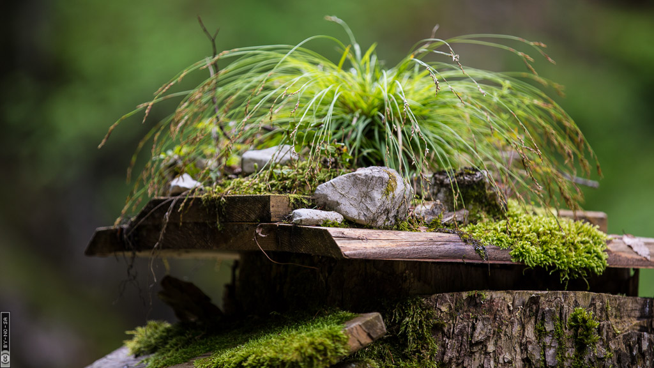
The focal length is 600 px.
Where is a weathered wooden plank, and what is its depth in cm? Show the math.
Location: (211, 239)
Opposite edges: (91, 239), (332, 239)
Span in the image = 332 - 91 = 241 px
Real span ≈ 21.6 cm
Distance = focal length · real span / span in the image = 600 · 21.6 / 241 = 53.8 cm
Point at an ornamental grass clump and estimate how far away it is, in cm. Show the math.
Location: (372, 114)
Opposite edges: (120, 119), (575, 126)
Span in the image = √((575 - 120)² + (126 - 119)²) = 455 px
Real span ≈ 44.1 cm
Distance = focal length · real span / span in the image = 600 · 44.1 / 455 = 58.2 cm
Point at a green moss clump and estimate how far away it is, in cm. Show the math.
Location: (545, 242)
Opposite edges: (462, 228), (607, 257)
Span in the image = √((607 - 462)² + (257 - 228)²) = 148 px
Real span ≈ 12.6 cm
Distance = focal length · real span / span in the image = 600 · 12.6 / 148 = 51.1 cm
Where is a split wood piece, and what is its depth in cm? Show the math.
Location: (215, 209)
Opposite edges: (130, 220), (294, 207)
Span in the image = √((294 - 130)² + (220 - 207)²) = 165 px
Real span ≈ 14.0 cm
Distance = focal length · real span / span in the image = 600 · 14.0 / 165 = 50.9 cm
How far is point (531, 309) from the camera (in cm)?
48.1
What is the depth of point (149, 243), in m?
0.580
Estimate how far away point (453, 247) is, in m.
0.462
